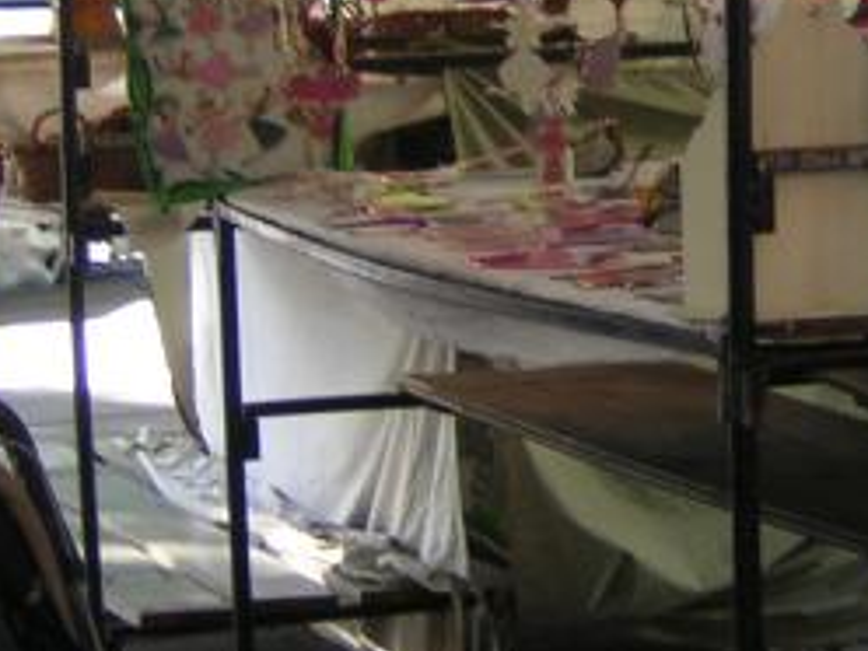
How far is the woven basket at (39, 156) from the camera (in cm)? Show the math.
Endpoints: (43, 111), (43, 202)
Physical size ≈ 25.9 cm
Size in the image = 202 − 111 = 91 px
Focal length ≈ 3180 px
Distance from the camera = focal length × physical size ÷ size in the image = 3180 × 25.9 ÷ 91 = 905.1 cm
